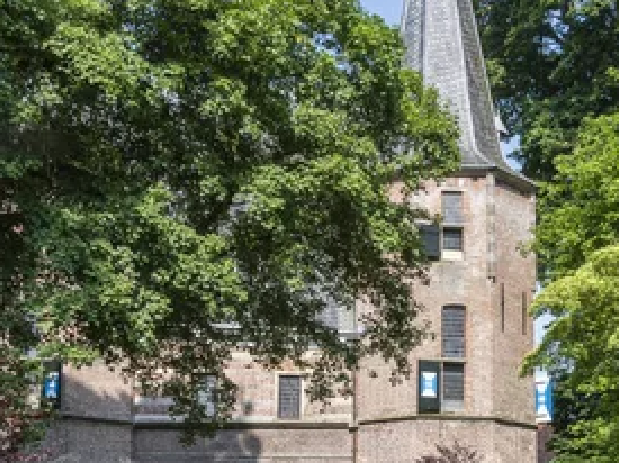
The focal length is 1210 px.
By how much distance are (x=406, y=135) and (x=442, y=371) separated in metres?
11.3

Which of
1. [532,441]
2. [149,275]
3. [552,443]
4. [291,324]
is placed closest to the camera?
[149,275]

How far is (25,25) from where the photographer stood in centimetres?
1349

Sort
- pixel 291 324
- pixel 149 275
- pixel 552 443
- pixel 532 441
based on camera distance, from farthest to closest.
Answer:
pixel 532 441
pixel 552 443
pixel 291 324
pixel 149 275

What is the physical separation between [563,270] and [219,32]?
30.6 ft

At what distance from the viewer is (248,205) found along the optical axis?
1445 cm

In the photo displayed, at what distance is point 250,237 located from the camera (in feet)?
49.1

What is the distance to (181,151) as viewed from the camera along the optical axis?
1457 centimetres

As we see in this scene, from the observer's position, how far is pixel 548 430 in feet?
115

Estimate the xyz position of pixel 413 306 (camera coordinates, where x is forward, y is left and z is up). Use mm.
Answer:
(17719, -1519, -1106)

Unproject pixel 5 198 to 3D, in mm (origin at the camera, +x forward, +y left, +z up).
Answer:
(15528, 3803, 410)

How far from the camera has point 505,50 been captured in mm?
32590

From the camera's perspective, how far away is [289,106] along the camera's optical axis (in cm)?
1478

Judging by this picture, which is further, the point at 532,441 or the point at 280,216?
the point at 532,441

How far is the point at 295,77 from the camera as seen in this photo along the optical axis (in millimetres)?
14912

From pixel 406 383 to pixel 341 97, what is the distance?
12.9m

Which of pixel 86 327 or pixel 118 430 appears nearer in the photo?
pixel 86 327

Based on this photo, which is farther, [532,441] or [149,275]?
[532,441]

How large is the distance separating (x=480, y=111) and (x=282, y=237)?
48.4 ft

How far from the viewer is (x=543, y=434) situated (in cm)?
3546

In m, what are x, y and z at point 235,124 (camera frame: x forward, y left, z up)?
(14.40, 0.87, 1.26)

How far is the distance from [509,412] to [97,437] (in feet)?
30.7

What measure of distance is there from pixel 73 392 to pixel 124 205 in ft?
49.2
